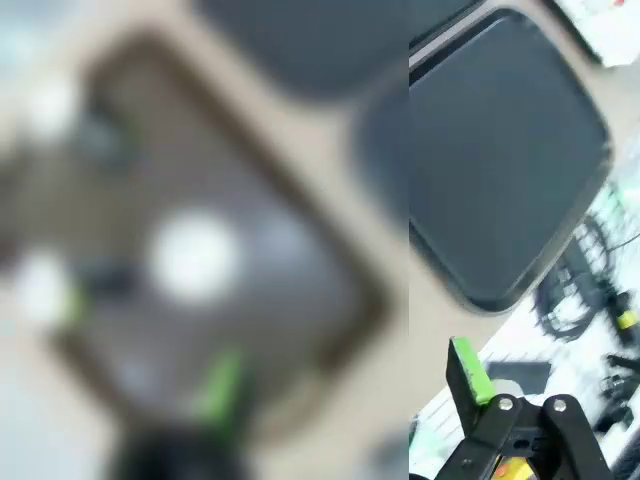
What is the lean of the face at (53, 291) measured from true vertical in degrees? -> 89
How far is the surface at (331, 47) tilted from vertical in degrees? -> 88
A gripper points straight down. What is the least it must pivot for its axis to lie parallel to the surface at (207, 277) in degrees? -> 90
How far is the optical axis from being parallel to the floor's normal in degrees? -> 8
